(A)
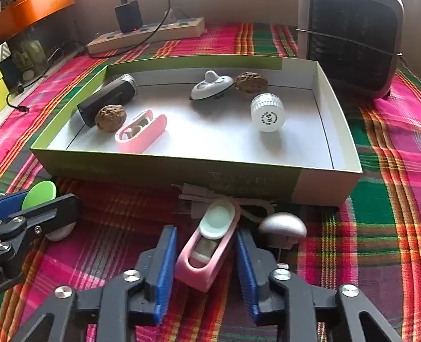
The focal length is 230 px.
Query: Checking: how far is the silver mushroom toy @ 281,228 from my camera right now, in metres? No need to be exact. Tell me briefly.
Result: The depth is 0.11 metres.
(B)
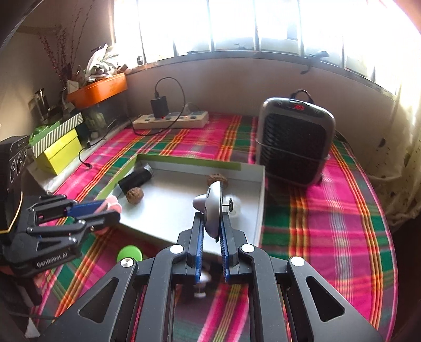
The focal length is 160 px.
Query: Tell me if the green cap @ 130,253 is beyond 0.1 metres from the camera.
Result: yep
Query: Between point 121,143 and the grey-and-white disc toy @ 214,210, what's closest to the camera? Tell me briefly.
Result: The grey-and-white disc toy @ 214,210 is in front.
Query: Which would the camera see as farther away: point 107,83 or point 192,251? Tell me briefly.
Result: Point 107,83 is deeper.
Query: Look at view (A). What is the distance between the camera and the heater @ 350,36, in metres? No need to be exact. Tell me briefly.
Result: It's 0.17 metres away.
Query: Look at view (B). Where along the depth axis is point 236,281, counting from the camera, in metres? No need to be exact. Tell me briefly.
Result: Around 0.07 metres.
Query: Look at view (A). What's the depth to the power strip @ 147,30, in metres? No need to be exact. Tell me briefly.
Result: Around 0.38 metres.
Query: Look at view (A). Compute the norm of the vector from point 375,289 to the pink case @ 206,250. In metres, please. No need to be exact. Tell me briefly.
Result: I get 0.10 metres.
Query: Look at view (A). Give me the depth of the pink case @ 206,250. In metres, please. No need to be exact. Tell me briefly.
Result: It's 0.11 metres away.
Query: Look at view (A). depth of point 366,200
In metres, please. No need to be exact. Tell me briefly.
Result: 0.13 metres from the camera.
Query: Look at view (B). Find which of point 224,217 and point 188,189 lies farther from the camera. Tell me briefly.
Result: Point 188,189, it's more distant.
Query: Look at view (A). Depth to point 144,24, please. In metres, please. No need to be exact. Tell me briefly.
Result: Maybe 0.47 metres.
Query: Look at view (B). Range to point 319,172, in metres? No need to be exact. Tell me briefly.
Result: Approximately 0.20 metres.
